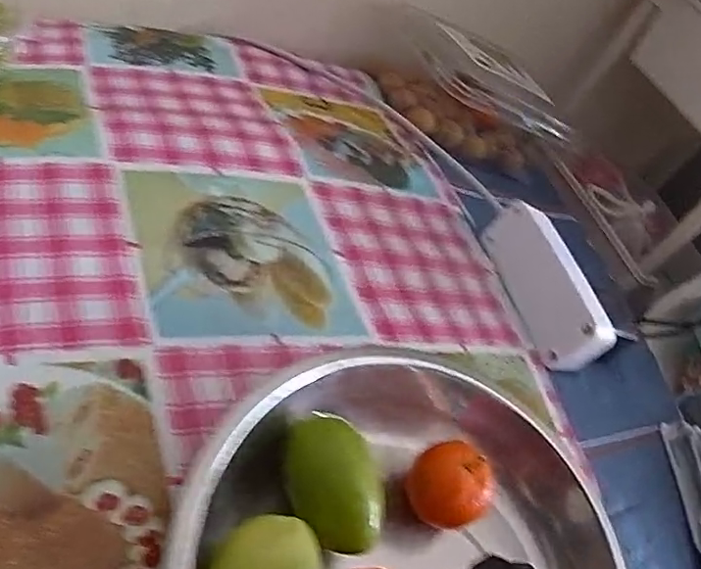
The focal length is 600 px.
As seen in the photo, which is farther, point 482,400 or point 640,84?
point 640,84

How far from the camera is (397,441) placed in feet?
0.907

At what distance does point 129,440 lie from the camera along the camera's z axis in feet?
0.702

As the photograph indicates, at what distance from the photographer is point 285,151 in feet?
1.290

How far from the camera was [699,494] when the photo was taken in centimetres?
40.5

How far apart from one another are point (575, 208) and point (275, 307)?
0.436m

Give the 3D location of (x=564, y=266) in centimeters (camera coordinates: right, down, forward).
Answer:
(14.4, -1.9, 39.2)

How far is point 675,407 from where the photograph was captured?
47.8cm

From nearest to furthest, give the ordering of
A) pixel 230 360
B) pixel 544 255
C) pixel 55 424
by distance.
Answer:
pixel 55 424 < pixel 230 360 < pixel 544 255

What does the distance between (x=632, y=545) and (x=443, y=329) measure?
0.605 ft

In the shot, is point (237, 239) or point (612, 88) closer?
point (237, 239)

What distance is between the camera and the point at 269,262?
31.8cm

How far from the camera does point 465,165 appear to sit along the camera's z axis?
52.8 centimetres

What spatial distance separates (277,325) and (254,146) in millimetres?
145

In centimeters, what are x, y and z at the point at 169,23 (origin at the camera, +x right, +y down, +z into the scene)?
(-13.3, -22.8, 46.0)

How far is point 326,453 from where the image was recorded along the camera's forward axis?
0.716 ft

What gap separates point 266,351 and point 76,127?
0.176 m

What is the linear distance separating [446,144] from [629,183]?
0.277 meters

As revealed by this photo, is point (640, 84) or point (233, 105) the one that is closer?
point (233, 105)

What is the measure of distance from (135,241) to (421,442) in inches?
6.68

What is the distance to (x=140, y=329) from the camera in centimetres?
25.0

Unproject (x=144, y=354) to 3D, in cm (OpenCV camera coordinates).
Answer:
(-8.7, 2.8, 24.3)

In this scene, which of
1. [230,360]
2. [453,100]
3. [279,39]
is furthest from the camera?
[453,100]
